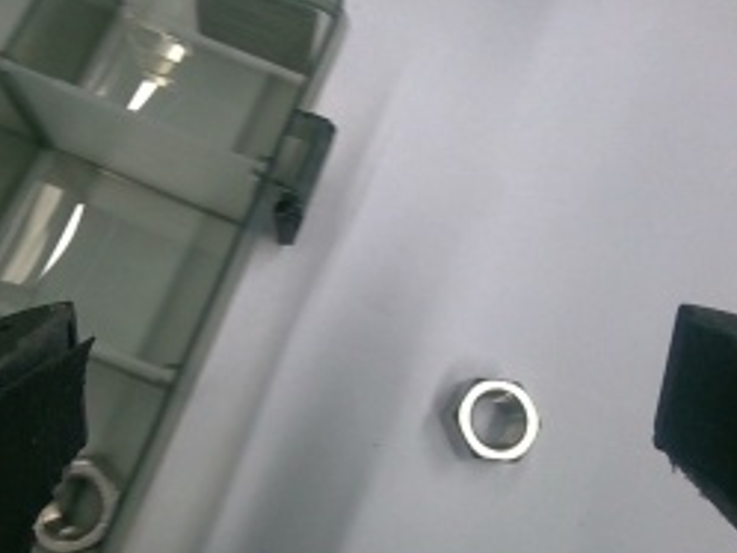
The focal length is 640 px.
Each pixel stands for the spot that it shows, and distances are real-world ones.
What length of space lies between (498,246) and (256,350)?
0.244 ft

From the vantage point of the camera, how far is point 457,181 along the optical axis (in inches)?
7.43

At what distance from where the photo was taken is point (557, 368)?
18.0cm

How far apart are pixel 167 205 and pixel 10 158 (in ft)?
0.131

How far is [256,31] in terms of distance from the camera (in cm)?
17.1

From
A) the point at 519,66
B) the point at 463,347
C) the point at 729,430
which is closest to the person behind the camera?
the point at 729,430

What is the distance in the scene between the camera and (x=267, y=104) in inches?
7.16

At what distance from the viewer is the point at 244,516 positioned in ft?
0.509

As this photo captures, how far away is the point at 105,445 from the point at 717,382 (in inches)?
5.16

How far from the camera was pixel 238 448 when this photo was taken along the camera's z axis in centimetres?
15.9

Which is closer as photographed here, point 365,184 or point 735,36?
point 365,184

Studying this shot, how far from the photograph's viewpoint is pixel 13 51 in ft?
0.440

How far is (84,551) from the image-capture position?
0.145 m

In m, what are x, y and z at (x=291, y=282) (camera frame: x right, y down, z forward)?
(-0.021, 0.002, 0.172)

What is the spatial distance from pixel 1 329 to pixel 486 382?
0.381 feet

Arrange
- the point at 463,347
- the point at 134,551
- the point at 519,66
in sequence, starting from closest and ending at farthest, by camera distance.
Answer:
the point at 134,551 → the point at 463,347 → the point at 519,66

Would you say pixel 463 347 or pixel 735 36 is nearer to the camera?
pixel 463 347

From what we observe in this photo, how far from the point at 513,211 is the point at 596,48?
0.064 meters

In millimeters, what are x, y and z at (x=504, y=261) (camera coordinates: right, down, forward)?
(38, -4, 185)

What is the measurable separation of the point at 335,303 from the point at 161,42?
90 millimetres

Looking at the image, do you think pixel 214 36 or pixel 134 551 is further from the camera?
pixel 214 36

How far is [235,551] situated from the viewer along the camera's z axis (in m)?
0.153

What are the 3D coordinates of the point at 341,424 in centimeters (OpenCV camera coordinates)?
(-0.7, 3.8, 16.5)
